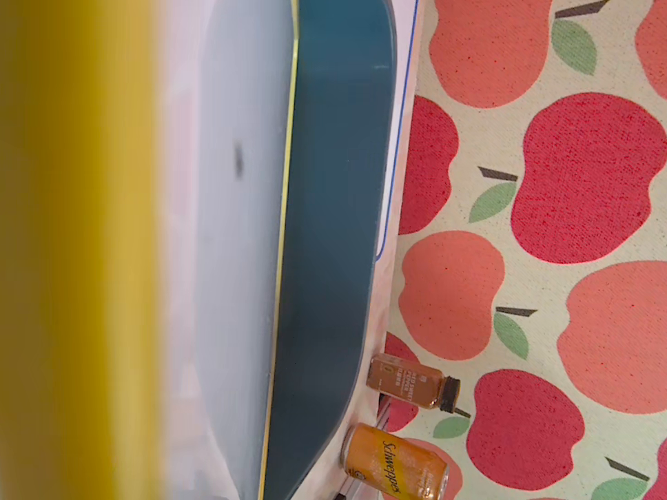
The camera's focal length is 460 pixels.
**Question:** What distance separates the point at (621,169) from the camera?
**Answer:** Approximately 24.7 in

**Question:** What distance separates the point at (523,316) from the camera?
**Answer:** Approximately 27.9 in

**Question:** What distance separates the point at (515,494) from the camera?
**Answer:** Approximately 30.9 in

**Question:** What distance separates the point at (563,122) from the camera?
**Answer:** Approximately 25.0 in

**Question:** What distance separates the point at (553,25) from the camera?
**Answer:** Approximately 24.1 in

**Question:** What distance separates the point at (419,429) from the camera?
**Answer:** Approximately 32.1 in

